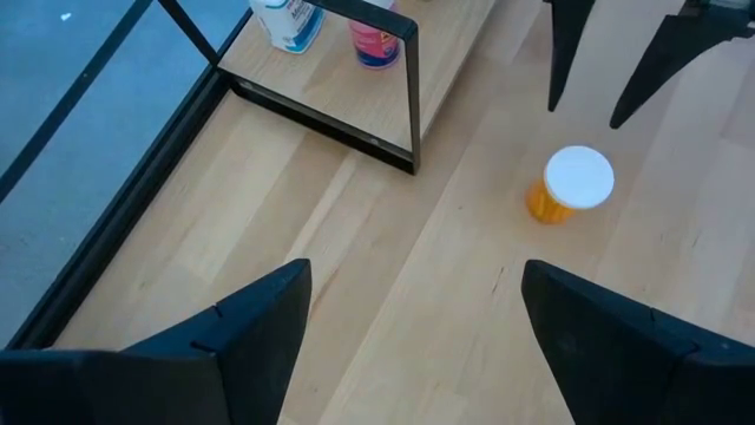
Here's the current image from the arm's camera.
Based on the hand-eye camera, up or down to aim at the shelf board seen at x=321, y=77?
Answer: up
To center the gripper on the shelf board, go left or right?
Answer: left
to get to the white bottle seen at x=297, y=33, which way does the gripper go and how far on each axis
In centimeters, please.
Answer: left by 8.0 centimeters, then up by 9.0 centimeters, then forward by 25.1 centimeters
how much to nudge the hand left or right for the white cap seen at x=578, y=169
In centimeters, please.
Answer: right by 12.8 centimeters
